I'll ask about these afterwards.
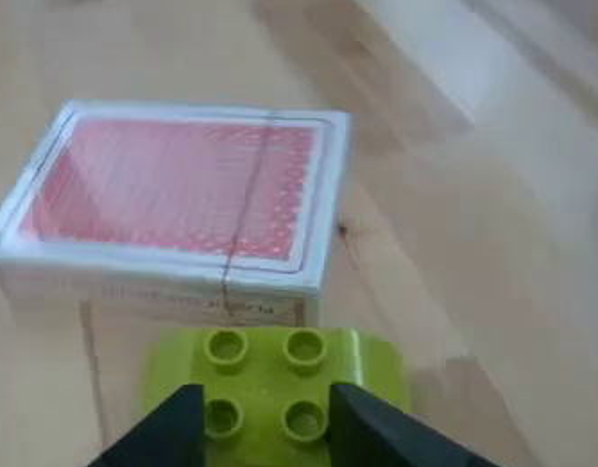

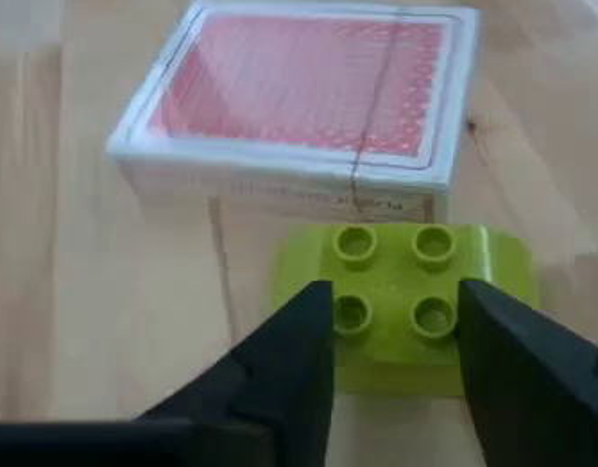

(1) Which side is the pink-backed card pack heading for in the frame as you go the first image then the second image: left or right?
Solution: Right.
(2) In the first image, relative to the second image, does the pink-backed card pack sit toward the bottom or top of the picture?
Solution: Bottom.
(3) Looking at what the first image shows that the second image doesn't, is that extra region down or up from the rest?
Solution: Up.
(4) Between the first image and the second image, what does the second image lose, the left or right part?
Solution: Right.
